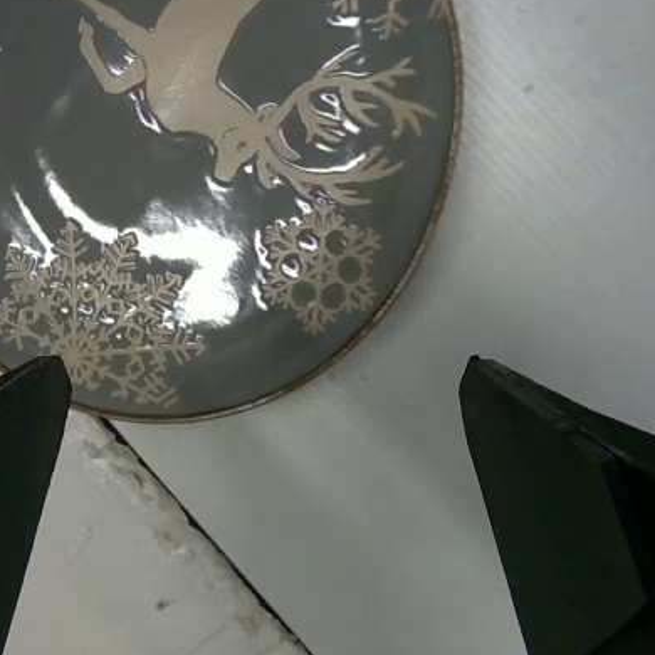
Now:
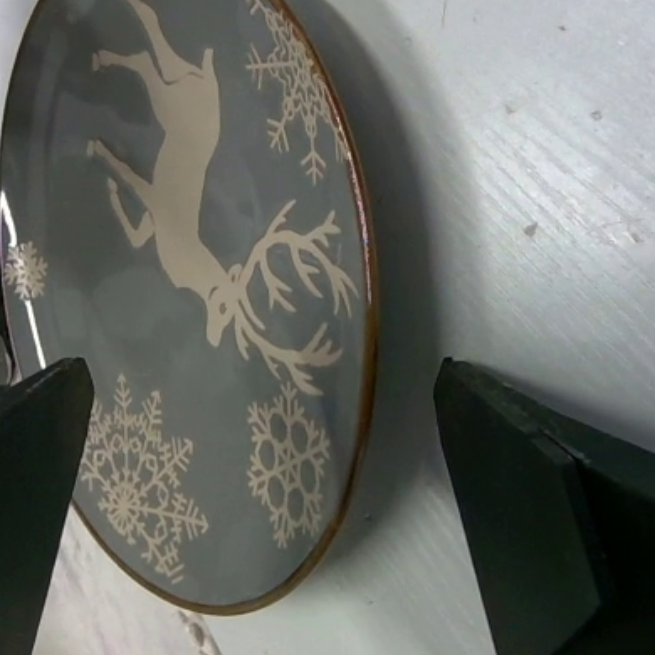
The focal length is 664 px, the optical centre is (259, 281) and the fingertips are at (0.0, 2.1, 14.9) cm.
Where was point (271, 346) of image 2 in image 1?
[304, 173]
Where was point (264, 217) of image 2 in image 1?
[311, 65]
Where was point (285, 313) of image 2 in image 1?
[326, 144]
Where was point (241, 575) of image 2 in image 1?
[258, 374]
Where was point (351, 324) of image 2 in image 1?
[421, 141]
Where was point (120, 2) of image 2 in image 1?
out of view
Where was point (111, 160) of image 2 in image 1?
[90, 2]
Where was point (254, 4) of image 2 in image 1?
out of view
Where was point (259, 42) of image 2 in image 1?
out of view
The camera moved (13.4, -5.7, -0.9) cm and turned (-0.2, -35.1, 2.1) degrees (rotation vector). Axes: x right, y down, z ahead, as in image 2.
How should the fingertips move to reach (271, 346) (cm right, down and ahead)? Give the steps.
Same point in image 1: (304, 173)
Lens distortion: small
With the camera's turn undone = (304, 173) rotated by (0.2, 35.1, -2.1) degrees = (790, 129)
Shift in x = 790 - 271 = 519 px
Pixels from centre = 790 - 259 = 531 px
Depth = (focal length · move right - pixels from centre · move ahead) / shift = (664 · 13.4 - 531 · (-0.9)) / 519 = (8897.6 - (-477.9)) / 519 = 9375.5 / 519 = 18.1 cm
Right of the camera = (x - centre x) · depth / focal length = (271 - 259) · 18.1 / 664 = 0.3 cm
Down from the camera = (y - centre y) · depth / focal length = (346 - 281) · 18.1 / 664 = 1.8 cm
From the fingertips = (right, down, depth) - fingertips = (0.3, 1.8, 18.1) - (0.0, 2.1, 14.9) = (0.3, -0.3, 3.2) cm
Would closing now pinch that exact spot? no
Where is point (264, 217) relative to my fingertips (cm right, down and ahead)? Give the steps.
Same point in image 1: (311, 65)
Lens distortion: small
With the camera's turn undone = (311, 65) rotated by (0.2, 35.1, -2.1) degrees = (796, -12)
Shift in x = 796 - 264 = 532 px
Pixels from centre = 796 - 259 = 537 px
Depth = (focal length · move right - pixels from centre · move ahead) / shift = (664 · 13.4 - 537 · (-0.9)) / 532 = (8897.6 - (-483.3)) / 532 = 9380.9 / 532 = 17.6 cm
Right of the camera = (x - centre x) · depth / focal length = (264 - 259) · 17.6 / 664 = 0.1 cm
Down from the camera = (y - centre y) · depth / focal length = (217 - 281) · 17.6 / 664 = -1.7 cm
From the fingertips = (right, down, depth) - fingertips = (0.1, -1.7, 17.6) - (0.0, 2.1, 14.9) = (0.1, -3.8, 2.7) cm
Would closing now pinch that exact spot? no
